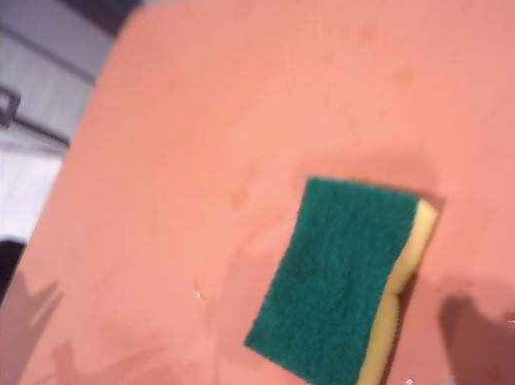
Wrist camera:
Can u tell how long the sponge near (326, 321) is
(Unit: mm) 100 mm
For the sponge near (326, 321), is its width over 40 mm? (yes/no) yes
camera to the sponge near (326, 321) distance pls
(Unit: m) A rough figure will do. 0.22 m
